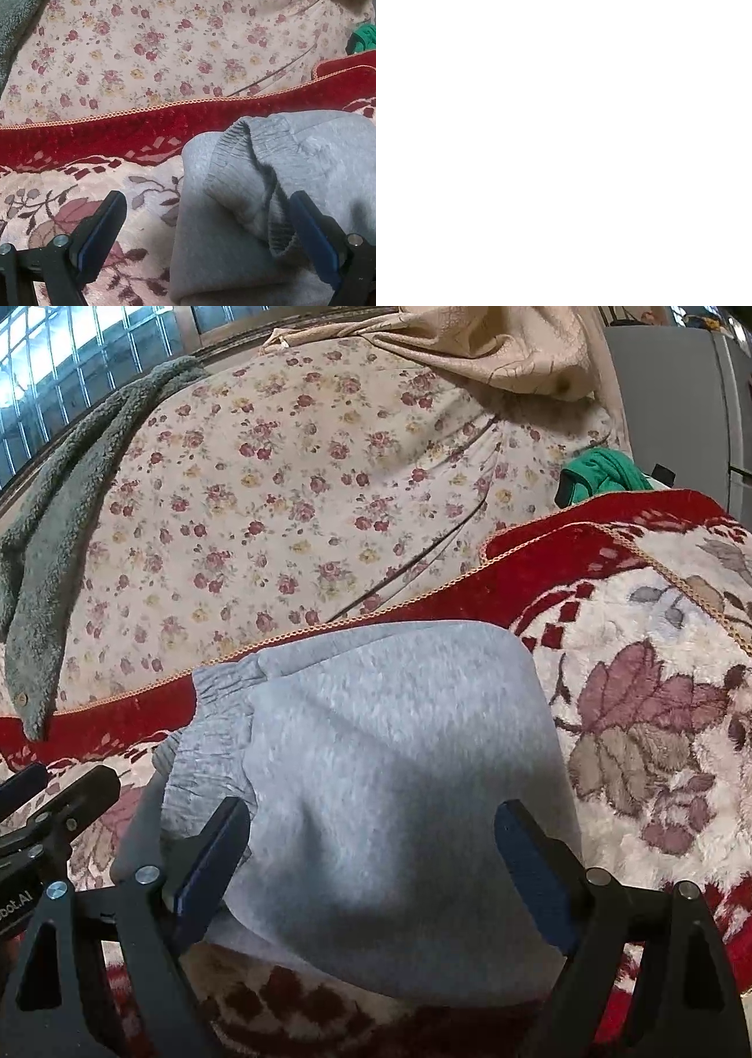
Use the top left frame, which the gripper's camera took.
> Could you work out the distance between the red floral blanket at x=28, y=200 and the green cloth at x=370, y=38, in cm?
90.7 cm
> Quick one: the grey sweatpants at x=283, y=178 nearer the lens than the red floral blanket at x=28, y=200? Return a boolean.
true
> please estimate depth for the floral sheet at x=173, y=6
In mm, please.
406 mm
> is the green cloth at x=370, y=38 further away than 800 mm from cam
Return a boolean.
false
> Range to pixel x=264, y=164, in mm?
167 mm
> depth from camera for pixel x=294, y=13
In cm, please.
45.1 cm
